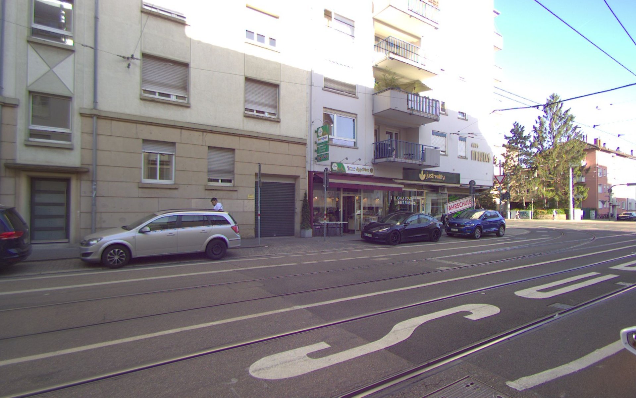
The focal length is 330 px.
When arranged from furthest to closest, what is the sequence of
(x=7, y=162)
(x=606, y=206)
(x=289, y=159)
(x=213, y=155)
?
1. (x=606, y=206)
2. (x=289, y=159)
3. (x=213, y=155)
4. (x=7, y=162)

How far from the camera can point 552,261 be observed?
8.93 meters

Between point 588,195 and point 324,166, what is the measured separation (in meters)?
62.7

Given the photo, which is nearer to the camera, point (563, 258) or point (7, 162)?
point (563, 258)

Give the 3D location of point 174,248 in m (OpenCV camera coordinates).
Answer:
(-4.30, 1.33, 9.64)

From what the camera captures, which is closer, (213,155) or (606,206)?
(213,155)

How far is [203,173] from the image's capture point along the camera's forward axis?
13.9 metres

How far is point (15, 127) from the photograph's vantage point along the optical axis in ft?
34.8

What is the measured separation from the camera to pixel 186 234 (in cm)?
981

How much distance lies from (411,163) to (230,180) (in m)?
11.1

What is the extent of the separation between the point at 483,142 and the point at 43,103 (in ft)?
89.1

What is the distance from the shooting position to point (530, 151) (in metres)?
58.9

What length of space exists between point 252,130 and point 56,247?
8374 millimetres

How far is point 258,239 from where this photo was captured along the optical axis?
551 inches

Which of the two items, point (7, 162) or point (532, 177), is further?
point (532, 177)

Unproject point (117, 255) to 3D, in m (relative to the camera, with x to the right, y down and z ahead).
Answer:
(-5.48, 1.39, 8.81)

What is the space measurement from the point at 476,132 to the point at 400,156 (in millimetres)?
7782

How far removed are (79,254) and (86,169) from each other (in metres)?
4.44

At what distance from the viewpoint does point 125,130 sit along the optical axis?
40.3 ft

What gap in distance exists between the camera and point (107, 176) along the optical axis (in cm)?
1197

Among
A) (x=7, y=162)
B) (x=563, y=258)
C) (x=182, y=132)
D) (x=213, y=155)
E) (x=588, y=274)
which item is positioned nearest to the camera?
(x=588, y=274)

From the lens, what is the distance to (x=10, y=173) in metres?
10.5

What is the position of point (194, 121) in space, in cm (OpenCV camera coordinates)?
(-525, -319, 1355)
